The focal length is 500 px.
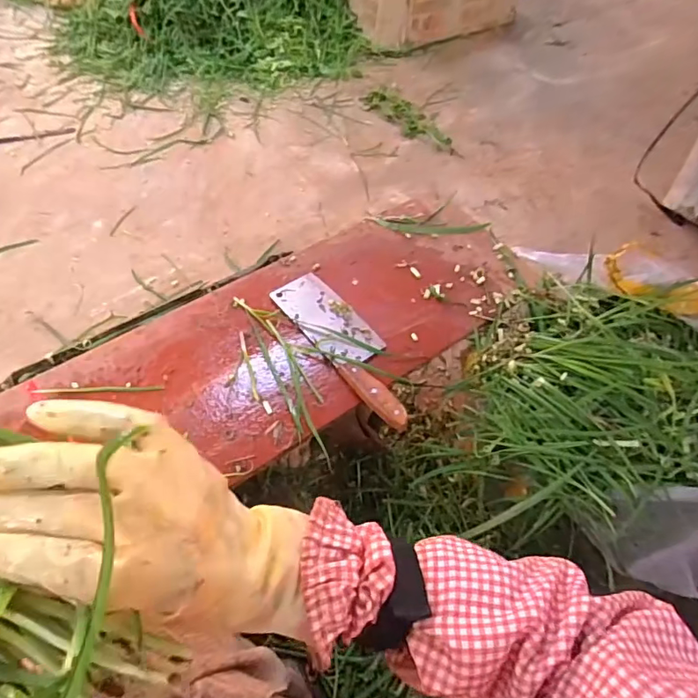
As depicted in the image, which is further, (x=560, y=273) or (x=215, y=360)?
(x=560, y=273)

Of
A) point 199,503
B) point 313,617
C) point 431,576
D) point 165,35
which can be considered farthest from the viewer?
point 165,35

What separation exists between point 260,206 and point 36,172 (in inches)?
27.80

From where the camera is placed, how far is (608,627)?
0.911 ft

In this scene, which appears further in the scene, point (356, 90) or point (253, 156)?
point (356, 90)

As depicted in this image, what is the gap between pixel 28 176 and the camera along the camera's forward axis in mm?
1491

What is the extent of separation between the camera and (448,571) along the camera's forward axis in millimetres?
295

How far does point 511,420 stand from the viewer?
2.196 feet

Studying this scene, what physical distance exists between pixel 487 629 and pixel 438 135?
1.662 m

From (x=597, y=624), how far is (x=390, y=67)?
215.5cm

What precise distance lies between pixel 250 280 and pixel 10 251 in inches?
35.98

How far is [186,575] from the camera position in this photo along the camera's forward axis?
0.208 m

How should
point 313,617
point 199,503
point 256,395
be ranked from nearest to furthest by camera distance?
point 199,503 → point 313,617 → point 256,395

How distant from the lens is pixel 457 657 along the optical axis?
0.864 feet

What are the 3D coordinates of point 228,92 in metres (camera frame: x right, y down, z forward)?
(-0.436, -0.926, 1.788)

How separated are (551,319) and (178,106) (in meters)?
1.541

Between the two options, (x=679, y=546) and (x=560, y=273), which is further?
(x=560, y=273)

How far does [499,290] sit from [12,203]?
1.390m

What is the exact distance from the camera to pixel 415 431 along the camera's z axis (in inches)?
39.51

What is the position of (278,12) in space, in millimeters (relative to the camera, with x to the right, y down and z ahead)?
(-275, -1311, 1930)

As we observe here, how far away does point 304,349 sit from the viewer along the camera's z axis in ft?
2.244

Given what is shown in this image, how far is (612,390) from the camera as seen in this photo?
67.6 centimetres

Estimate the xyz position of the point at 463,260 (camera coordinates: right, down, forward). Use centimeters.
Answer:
(18.5, -14.3, 80.2)
